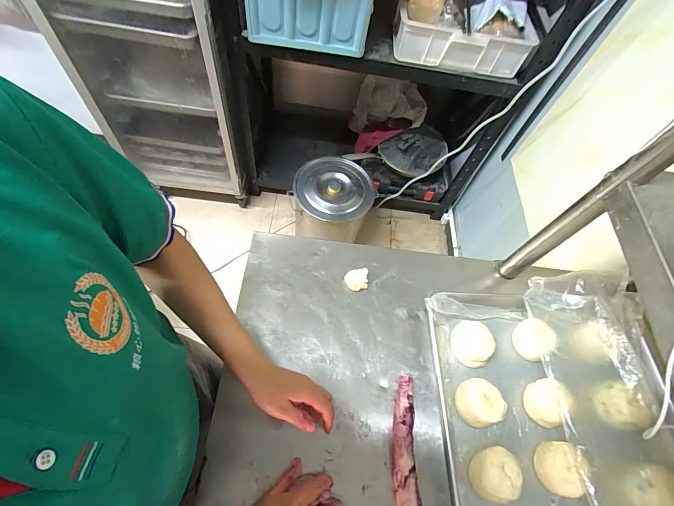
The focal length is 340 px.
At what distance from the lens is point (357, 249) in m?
0.675

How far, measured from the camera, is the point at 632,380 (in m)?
0.546

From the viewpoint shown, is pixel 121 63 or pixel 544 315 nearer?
pixel 544 315

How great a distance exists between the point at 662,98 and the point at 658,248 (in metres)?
0.806

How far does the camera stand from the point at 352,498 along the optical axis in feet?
1.576

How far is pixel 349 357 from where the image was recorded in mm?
572

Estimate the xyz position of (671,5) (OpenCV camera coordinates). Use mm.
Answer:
(705, -521, 708)

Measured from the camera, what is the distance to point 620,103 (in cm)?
93.4

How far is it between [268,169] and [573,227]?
4.465 ft

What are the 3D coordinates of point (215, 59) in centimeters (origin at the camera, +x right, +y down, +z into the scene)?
(-39.1, -61.9, 107.7)

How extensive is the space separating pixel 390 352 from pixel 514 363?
23.0 cm

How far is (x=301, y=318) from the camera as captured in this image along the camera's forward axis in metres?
0.596

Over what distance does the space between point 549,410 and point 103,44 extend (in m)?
1.543

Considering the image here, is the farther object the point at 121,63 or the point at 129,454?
the point at 121,63

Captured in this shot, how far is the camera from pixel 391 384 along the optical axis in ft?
1.828

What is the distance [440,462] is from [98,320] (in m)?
0.504

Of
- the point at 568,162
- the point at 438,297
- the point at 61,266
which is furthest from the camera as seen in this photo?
the point at 568,162

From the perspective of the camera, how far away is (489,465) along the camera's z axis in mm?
484

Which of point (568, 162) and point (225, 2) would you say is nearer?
point (225, 2)

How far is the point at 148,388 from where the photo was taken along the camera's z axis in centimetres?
25.9

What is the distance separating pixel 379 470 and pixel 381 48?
3.957 feet

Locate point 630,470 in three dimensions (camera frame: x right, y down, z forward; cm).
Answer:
(44.6, 33.0, 51.1)

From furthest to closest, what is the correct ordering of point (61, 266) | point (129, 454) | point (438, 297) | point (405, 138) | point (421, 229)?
point (421, 229), point (405, 138), point (438, 297), point (129, 454), point (61, 266)
